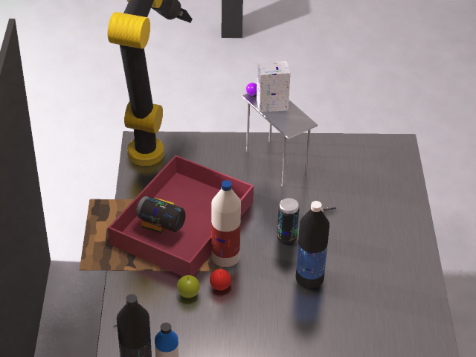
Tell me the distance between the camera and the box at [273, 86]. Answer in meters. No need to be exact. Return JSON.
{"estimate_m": 3.5}
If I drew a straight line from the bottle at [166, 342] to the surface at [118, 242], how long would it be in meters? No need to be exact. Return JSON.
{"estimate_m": 0.5}
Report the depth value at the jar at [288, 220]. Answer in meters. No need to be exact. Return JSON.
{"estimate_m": 3.3}
